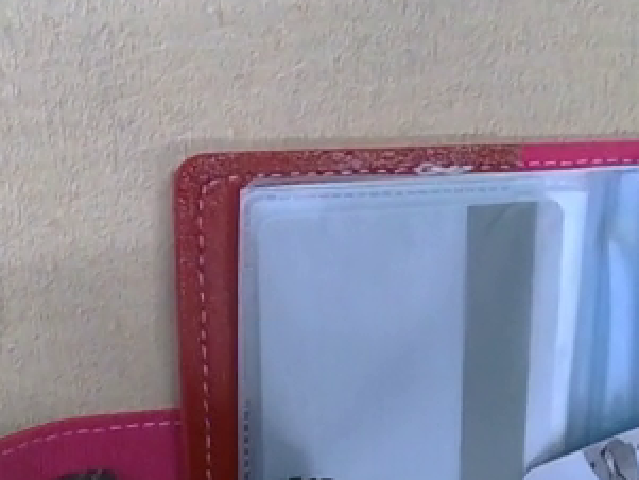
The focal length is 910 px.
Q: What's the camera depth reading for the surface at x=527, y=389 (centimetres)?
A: ~16.3 cm
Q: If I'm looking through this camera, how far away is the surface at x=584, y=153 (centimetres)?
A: ~16.3 cm
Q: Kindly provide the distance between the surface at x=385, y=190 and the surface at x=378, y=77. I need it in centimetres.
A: ~1.8 cm
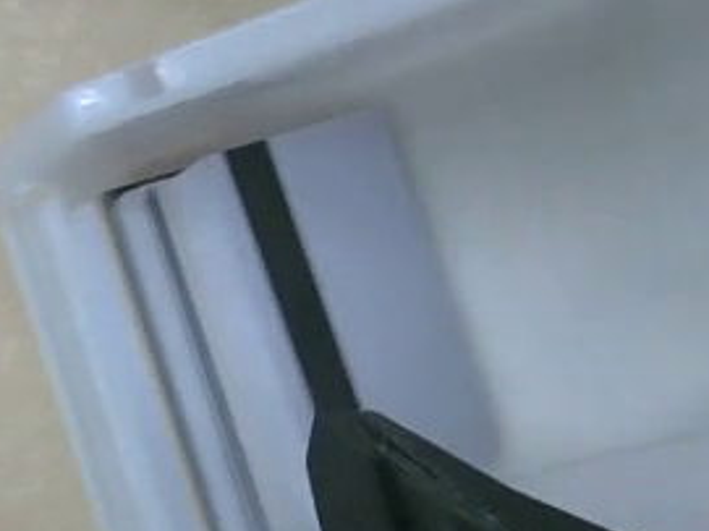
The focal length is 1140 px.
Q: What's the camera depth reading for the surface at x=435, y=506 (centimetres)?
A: ~10.6 cm
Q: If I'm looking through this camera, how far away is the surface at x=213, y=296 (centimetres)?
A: ~24.2 cm
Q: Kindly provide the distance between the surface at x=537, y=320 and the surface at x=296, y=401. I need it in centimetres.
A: ~6.5 cm
